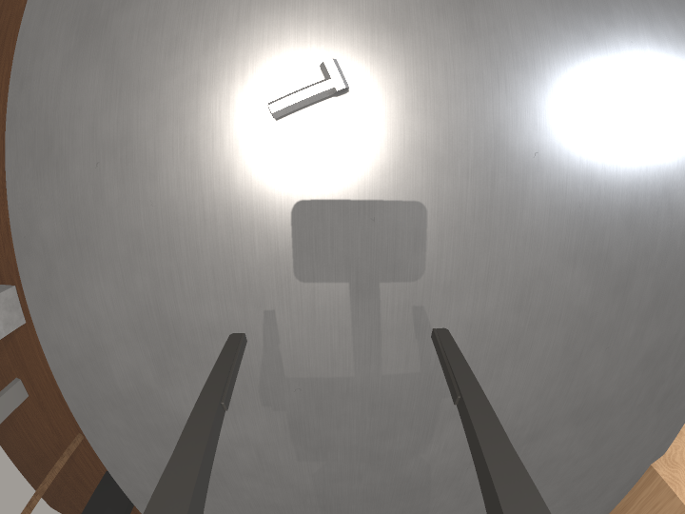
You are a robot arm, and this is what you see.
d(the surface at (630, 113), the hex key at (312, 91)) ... 23.7 cm
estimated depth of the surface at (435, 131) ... 14.9 cm
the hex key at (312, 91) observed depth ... 13.4 cm
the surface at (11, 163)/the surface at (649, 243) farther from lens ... the surface at (649, 243)
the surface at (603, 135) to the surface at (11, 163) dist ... 44.7 cm
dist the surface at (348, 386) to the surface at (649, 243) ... 28.0 cm
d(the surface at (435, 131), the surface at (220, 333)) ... 17.0 cm
